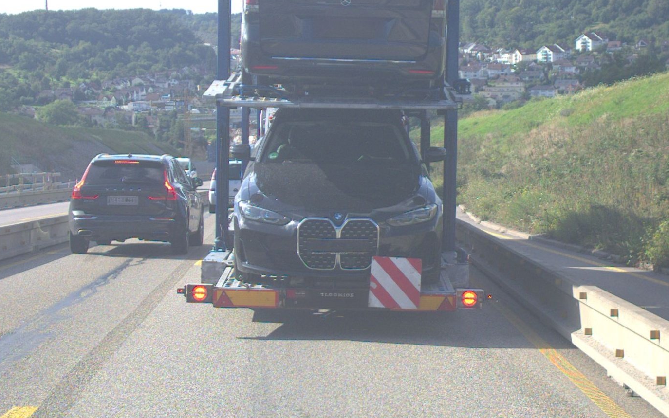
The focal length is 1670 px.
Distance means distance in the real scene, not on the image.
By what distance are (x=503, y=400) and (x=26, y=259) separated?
1522 cm

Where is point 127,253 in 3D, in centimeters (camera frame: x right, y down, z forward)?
(-329, 71, 2651)

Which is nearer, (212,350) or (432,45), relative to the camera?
(212,350)

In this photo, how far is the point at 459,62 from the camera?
17.8 metres

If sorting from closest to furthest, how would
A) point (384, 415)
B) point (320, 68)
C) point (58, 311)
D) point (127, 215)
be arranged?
1. point (384, 415)
2. point (320, 68)
3. point (58, 311)
4. point (127, 215)

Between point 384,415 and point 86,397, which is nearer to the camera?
point 384,415

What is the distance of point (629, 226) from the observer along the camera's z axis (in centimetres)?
2645

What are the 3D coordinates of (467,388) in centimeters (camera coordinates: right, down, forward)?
(89, 120, 1121)

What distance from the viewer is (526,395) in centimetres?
1101

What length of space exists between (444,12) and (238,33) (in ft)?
11.6

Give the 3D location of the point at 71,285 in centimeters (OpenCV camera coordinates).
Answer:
(-314, 91, 1990)

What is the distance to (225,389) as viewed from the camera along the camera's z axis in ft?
36.6

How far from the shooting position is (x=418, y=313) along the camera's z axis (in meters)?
13.8

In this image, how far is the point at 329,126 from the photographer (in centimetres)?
1580

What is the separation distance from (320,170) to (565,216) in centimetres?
1896

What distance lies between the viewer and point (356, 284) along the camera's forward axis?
15537 mm

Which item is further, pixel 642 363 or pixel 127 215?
pixel 127 215

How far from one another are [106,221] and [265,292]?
12.1 meters

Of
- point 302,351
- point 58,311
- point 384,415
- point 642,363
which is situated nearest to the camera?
point 384,415

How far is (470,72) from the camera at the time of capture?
17.3 m

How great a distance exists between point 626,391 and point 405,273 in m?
3.29

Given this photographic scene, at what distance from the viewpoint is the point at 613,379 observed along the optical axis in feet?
38.7

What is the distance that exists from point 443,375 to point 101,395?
2.52m
